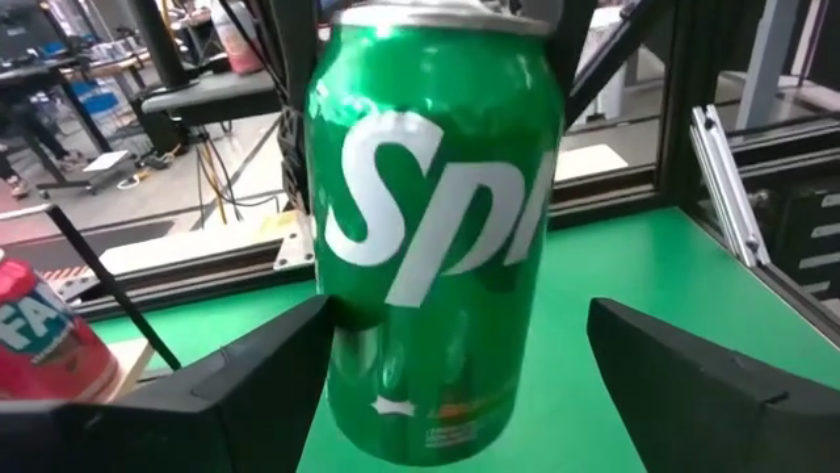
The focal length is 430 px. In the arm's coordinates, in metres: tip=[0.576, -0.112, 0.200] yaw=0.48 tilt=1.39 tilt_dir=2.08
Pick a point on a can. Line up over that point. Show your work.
Can: pixel (433, 225)
Going straight down, the gripper lands at: (462, 314)
Gap right in the image ≈ -0.002 m
Gap up in the image ≈ -0.009 m, ignoring height (the point only appears above the landing spot because of the viewpoint)
Image right, in the arm's axes = (cos(yaw), sin(yaw)) = (cos(0.48), sin(0.48)) = (0.887, 0.462)
Image up, in the arm's axes = (-sin(yaw), cos(yaw)) = (-0.462, 0.887)
Move = gap right × image right + gap up × image up = -0.002 × (0.887, 0.462) + (-0.009) × (-0.462, 0.887) = (0.002, -0.009) m
New position = tip + move = (0.576, -0.112) + (0.002, -0.009) = (0.578, -0.121) m
Distance to move = √(0.002² + (-0.009)²) = 0.009 m
Lined up before moving (within 0.02 m)? 0.009 < 0.02, so yes
